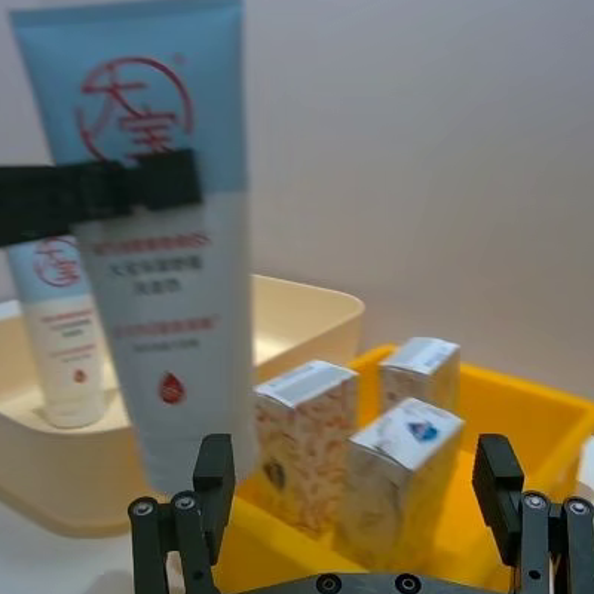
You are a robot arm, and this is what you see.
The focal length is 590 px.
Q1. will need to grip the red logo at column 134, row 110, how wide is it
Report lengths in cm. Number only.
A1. 3.7

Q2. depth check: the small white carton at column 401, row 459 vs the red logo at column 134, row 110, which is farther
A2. small white carton

